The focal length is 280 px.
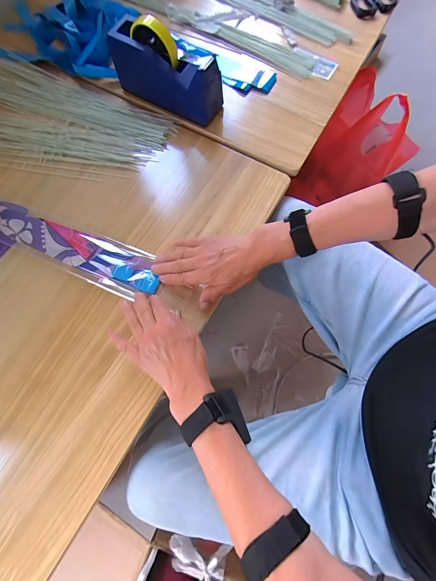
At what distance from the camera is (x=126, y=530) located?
51.2 cm

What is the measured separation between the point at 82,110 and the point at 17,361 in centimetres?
48.4

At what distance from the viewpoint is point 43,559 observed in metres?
0.359

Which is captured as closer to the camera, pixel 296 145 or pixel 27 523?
pixel 27 523

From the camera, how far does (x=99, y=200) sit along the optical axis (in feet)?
1.655

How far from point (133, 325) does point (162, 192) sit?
0.262 metres

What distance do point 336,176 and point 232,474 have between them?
831 millimetres

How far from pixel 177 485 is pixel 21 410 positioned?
0.845 feet

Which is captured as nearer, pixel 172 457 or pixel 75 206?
pixel 172 457

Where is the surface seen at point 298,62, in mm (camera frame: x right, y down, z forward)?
(163, -464, 565)

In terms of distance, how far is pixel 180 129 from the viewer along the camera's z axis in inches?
21.23

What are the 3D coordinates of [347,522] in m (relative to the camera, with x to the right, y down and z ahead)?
(0.155, 0.278, 0.333)

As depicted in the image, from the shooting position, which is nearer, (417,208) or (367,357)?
(417,208)

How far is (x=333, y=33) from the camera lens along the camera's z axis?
576 millimetres

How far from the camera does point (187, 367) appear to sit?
339 millimetres

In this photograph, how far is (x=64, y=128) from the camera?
539mm

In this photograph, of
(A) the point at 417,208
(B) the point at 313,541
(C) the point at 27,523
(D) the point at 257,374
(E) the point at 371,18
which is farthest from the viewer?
(D) the point at 257,374

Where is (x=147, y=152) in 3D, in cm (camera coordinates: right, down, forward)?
(-13.2, -25.9, 52.3)

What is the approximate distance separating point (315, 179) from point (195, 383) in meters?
0.754

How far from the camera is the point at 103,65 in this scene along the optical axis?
0.576 metres

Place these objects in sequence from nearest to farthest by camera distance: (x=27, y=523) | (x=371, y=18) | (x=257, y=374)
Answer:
(x=27, y=523), (x=371, y=18), (x=257, y=374)

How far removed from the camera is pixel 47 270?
45.5cm

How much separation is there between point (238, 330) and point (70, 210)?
0.644 metres
